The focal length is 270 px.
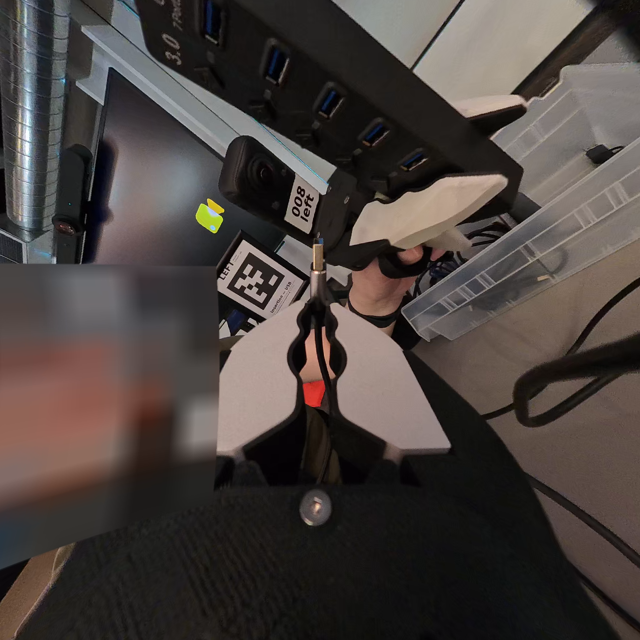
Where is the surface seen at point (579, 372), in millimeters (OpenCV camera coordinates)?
(59, 12, 61)

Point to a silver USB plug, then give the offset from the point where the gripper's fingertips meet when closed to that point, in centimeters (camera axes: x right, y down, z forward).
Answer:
(317,262), offset (0.0, -2.0, -1.9)

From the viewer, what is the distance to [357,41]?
93 mm

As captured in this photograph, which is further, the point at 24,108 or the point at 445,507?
the point at 24,108

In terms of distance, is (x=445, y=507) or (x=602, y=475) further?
(x=602, y=475)

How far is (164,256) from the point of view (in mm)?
1666

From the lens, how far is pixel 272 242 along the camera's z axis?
153.4 centimetres

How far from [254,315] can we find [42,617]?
3.159 feet

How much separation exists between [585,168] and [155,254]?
1904 millimetres

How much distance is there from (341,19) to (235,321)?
6.141 feet

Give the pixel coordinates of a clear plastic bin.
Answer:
(541, 242)

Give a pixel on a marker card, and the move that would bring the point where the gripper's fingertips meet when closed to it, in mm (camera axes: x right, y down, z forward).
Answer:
(257,280), offset (-223, -137, 824)

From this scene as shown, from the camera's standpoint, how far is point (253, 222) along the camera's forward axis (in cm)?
146.2

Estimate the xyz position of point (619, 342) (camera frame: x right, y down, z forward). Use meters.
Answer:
(0.058, 0.004, 0.052)

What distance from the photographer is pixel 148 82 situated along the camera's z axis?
2.003 m

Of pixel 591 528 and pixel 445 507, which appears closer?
pixel 445 507

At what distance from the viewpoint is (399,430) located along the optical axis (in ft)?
0.224

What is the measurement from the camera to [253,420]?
0.071m

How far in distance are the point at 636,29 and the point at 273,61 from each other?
22.6cm

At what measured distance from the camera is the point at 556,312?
11.08 inches
